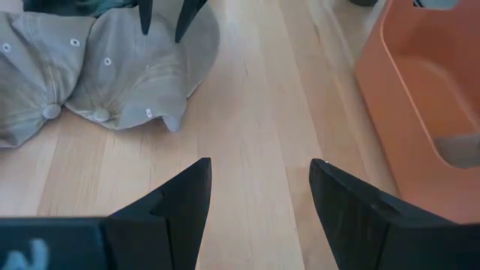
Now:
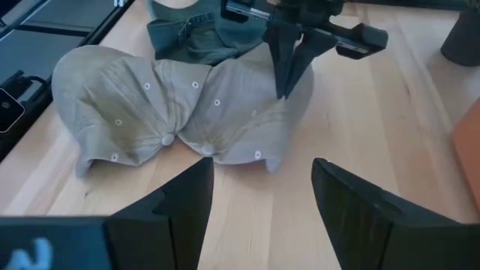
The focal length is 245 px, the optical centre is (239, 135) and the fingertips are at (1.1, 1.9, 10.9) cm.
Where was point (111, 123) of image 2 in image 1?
out of view
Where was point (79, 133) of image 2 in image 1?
out of view
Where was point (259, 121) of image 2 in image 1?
[148, 76]
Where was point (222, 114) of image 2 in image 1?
[117, 74]
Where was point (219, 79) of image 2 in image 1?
[105, 33]
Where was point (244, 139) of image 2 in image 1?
[134, 98]
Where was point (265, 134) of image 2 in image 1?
[155, 90]
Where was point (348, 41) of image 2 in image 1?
out of view
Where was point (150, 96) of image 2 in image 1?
[14, 60]
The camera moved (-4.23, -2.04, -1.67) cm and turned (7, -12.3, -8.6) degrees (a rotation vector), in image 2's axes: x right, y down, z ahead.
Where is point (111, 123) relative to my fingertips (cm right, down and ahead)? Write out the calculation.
In image 1: out of view, so can't triangulate
Depth by eye ≈ 29.0 cm
Right of the camera ≈ -15.3 cm
Down from the camera ≈ -1.4 cm
From the fingertips = (right, down, depth) - fingertips = (-15.3, -1.4, 29.0) - (1.1, 1.9, 10.9) = (-16.4, -3.3, 18.1) cm
Between the fingers? no
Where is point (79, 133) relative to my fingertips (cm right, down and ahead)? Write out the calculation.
In image 1: out of view, so can't triangulate
Depth by eye ≈ 27.5 cm
Right of the camera ≈ -18.2 cm
Down from the camera ≈ -0.3 cm
From the fingertips = (right, down, depth) - fingertips = (-18.2, -0.3, 27.5) - (1.1, 1.9, 10.9) = (-19.3, -2.2, 16.6) cm
Between the fingers? no
